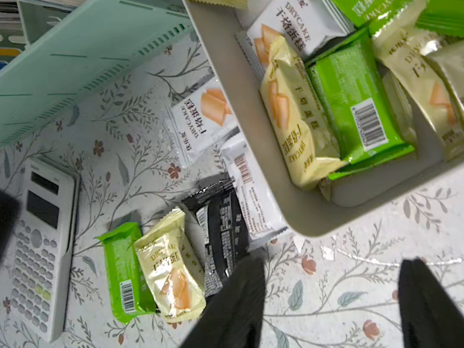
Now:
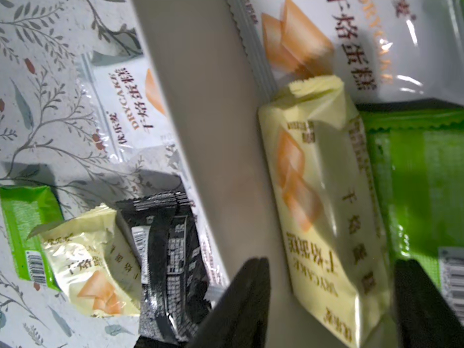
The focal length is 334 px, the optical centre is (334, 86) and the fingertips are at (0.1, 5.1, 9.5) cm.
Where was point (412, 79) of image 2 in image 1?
[317, 35]
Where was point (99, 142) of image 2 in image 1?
[172, 171]
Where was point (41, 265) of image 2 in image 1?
[131, 290]
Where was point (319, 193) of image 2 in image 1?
[284, 92]
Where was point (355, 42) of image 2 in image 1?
[291, 28]
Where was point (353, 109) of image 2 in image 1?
[294, 53]
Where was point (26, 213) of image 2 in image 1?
[122, 249]
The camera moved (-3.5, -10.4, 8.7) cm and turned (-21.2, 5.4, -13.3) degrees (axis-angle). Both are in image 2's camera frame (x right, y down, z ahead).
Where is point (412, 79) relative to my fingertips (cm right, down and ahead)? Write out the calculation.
In image 1: (317, 35)
Lens distortion: small
With the camera's turn undone = (317, 35) rotated by (21.2, -5.4, 13.3) degrees = (310, -113)
Shift in y = -113 - 79 = -192 px
Pixels from centre = -113 - 86 = -199 px
Depth = (focal length * move down - pixels from centre * move ahead) / shift = (334 * (-10.4) - (-199) * 8.7) / (-192) = (-3473.6 - (-1731.3)) / (-192) = -1742.3 / (-192) = 9.1 cm
Right of the camera = (x - centre x) * depth / focal length = (412 - 334) * 9.1 / 334 = 2.1 cm
Down from the camera = (y - centre y) * depth / focal length = (79 - 86) * 9.1 / 334 = -0.2 cm
From the fingertips = (right, down, depth) - fingertips = (2.1, -0.2, 9.1) - (0.1, 5.1, 9.5) = (2.0, -5.3, -0.4) cm
Between the fingers? no
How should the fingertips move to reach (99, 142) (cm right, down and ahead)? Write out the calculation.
In image 1: (172, 171)
Lens distortion: small
With the camera's turn undone = (172, 171) rotated by (21.2, -5.4, 13.3) degrees = (130, 2)
Shift in y = 2 - 142 = -140 px
Pixels from centre = 2 - 86 = -84 px
Depth = (focal length * move down - pixels from centre * move ahead) / shift = (334 * (-10.4) - (-84) * 8.7) / (-140) = (-3473.6 - (-730.8)) / (-140) = -2742.8 / (-140) = 19.6 cm
Right of the camera ≈ -13.8 cm
Down from the camera ≈ 3.1 cm
From the fingertips = (right, down, depth) - fingertips = (-13.8, 3.1, 19.6) - (0.1, 5.1, 9.5) = (-13.9, -2.0, 10.1) cm
Between the fingers? no
